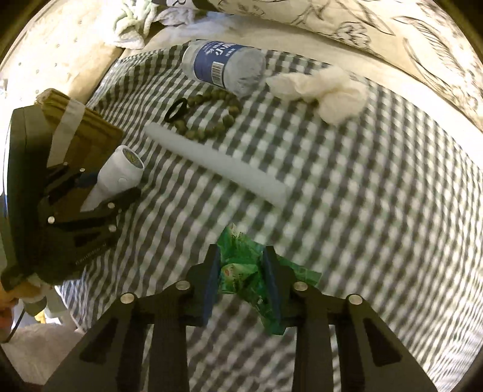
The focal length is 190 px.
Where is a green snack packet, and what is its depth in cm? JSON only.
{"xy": [240, 276], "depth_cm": 11.4}
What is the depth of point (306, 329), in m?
0.05
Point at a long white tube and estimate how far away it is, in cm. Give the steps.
Location: (252, 178)
Edge pixels: (212, 171), (221, 152)
Span in pixels = √((221 - 212)² + (171 - 152)²) = 21 px
Actual span ≈ 2.0 cm
Depth = focal length × actual span / span in pixels = 190 × 2.0 / 21 = 18.1 cm
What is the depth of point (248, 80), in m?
0.17
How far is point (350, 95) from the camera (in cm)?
13.0
